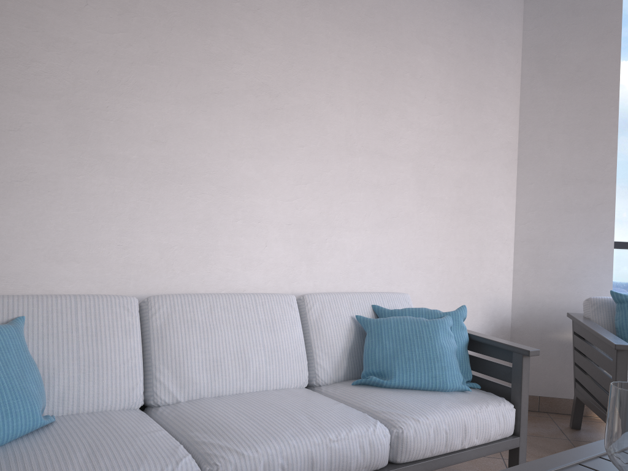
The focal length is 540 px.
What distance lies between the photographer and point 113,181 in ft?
6.79

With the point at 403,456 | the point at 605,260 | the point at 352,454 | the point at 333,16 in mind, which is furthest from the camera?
the point at 605,260

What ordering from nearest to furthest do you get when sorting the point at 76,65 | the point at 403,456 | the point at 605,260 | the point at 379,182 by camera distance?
the point at 403,456 → the point at 76,65 → the point at 379,182 → the point at 605,260

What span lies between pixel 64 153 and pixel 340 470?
1447mm

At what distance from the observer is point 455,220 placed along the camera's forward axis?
3.16 meters

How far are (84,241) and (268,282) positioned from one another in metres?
0.80

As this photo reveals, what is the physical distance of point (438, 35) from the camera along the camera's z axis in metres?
3.06

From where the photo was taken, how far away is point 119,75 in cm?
208

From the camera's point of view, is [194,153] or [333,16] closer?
[194,153]

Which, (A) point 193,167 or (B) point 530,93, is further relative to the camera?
(B) point 530,93

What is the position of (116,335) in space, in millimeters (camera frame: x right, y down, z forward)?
(-667, 339, 1840)

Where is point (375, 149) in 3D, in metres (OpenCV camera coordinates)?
(0.31, -0.44, 2.81)

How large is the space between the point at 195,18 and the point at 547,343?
2770mm

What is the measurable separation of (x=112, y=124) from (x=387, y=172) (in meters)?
1.40

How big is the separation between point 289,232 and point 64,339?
1093 mm

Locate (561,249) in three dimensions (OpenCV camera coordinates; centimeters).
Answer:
(156, 9, 342)

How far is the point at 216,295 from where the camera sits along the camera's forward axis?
2.12 meters

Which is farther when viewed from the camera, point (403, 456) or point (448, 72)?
point (448, 72)

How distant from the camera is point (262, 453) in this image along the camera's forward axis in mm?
1531

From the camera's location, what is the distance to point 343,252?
2.70 metres

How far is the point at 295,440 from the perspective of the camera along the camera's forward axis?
1.61 meters

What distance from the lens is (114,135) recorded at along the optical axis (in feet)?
6.79

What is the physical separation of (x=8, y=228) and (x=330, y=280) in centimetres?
140
